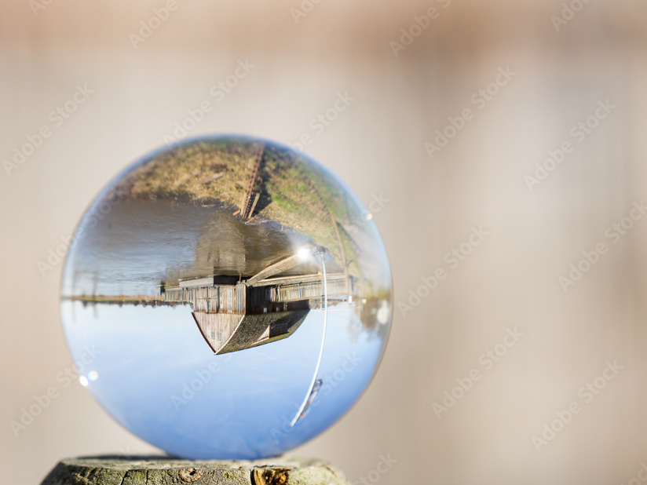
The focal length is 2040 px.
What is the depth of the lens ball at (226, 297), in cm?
43.3
